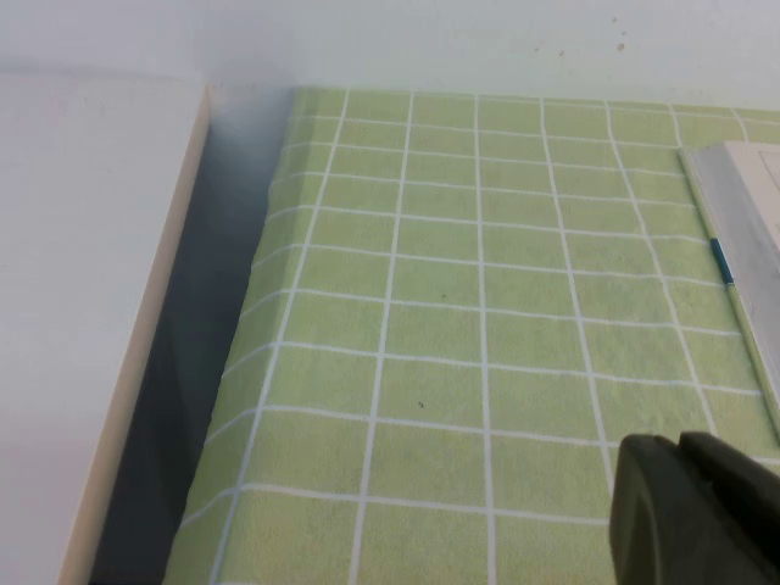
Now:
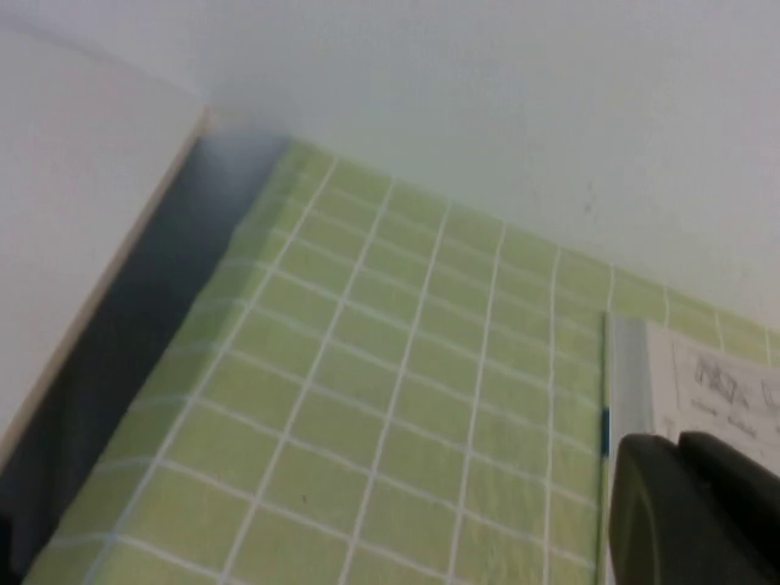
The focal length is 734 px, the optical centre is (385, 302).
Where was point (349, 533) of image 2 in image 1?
[479, 426]
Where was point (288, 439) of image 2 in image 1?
[385, 357]
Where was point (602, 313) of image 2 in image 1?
[675, 151]
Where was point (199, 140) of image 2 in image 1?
[208, 125]
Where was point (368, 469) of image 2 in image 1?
[478, 363]
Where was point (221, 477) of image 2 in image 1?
[328, 409]
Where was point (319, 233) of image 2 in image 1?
[353, 163]
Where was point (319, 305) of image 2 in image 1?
[375, 227]
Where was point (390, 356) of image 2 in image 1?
[464, 254]
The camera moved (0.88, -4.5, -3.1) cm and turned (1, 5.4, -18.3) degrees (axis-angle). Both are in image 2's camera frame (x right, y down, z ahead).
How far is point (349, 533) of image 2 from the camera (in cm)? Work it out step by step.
Match in image 1: (479, 426)
Lens distortion: small
Without the rotation = (479, 426) rotated by (-1, -5.4, 18.3) degrees = (365, 451)
Disparity in y = 451 - 533 = -82 px
Pixels from centre = 451 - 302 = 149 px
Depth = (focal length · move down - pixels from centre · move ahead) / disparity = (734 · (-4.5) - 149 · (-3.1)) / (-82) = (-3303 - (-461.9)) / (-82) = -2841.1 / (-82) = 34.6 cm
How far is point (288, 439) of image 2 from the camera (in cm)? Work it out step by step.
Match in image 1: (385, 357)
Lens distortion: small
Without the rotation = (385, 357) rotated by (-1, -5.4, 18.3) degrees = (297, 356)
Disparity in y = 356 - 439 = -83 px
Pixels from centre = 356 - 302 = 54 px
Depth = (focal length · move down - pixels from centre · move ahead) / disparity = (734 · (-4.5) - 54 · (-3.1)) / (-83) = (-3303 - (-167.4)) / (-83) = -3135.6 / (-83) = 37.8 cm
